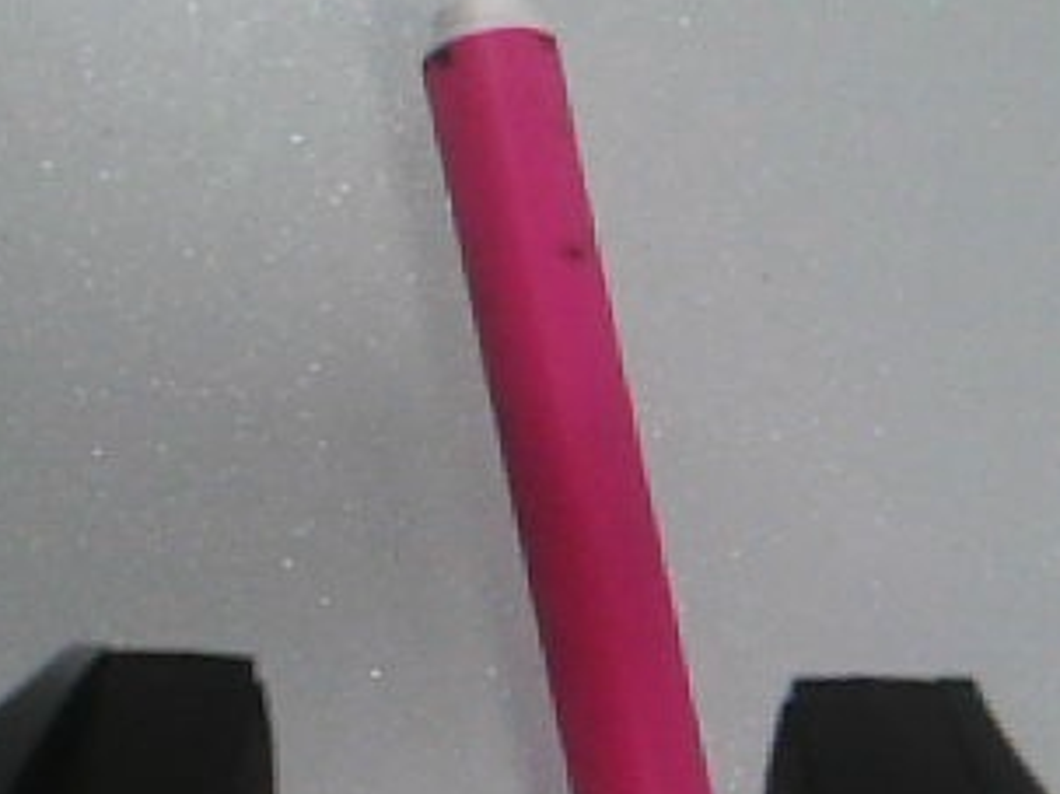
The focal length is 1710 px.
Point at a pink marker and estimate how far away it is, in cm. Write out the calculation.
Position in the image: (495, 64)
Opposite edges: (542, 631), (668, 605)
Size in the image = √((668 - 542)² + (631 - 605)²) = 129 px
Real size ≈ 1.4 cm
Depth = focal length · real size / size in the image = 1710 · 1.4 / 129 = 18.6 cm
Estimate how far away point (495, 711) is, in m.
0.20
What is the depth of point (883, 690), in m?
0.12
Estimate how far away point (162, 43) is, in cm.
20.2
